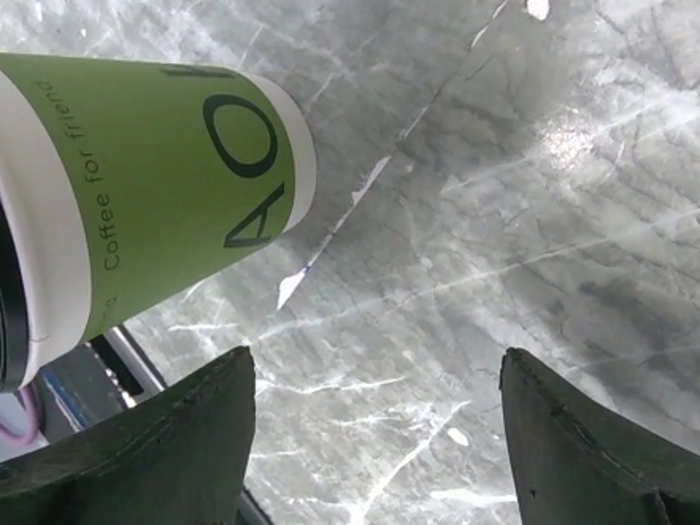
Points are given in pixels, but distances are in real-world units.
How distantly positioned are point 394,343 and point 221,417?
114mm

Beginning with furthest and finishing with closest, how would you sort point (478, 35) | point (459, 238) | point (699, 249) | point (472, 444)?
point (472, 444) → point (459, 238) → point (478, 35) → point (699, 249)

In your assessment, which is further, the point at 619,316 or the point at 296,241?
the point at 296,241

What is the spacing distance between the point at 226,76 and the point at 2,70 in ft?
0.24

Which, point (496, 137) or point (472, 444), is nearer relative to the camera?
point (496, 137)

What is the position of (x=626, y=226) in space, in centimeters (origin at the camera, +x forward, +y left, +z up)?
(16.3, -7.5, 1.0)

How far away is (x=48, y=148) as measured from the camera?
0.468 feet

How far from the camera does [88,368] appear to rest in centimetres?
37.8

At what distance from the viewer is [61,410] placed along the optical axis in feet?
1.35

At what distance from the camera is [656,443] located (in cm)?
8.4

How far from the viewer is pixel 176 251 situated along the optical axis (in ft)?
0.57

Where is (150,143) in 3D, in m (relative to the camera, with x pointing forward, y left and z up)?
(0.165, 0.051, 0.030)

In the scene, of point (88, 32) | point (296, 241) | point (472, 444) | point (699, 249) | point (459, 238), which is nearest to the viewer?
point (699, 249)

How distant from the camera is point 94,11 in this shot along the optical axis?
27.7cm

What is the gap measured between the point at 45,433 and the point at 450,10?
398 mm

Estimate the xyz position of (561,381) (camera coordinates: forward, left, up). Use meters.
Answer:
(0.114, -0.040, -0.022)

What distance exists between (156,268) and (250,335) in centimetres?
11.2

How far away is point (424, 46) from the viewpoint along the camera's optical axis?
18.6cm

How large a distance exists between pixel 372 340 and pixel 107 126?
11.9cm

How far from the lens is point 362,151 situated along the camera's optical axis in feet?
0.69

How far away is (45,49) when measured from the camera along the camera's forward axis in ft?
1.01

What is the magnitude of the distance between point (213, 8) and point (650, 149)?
0.531 ft

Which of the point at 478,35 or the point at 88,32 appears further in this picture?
the point at 88,32
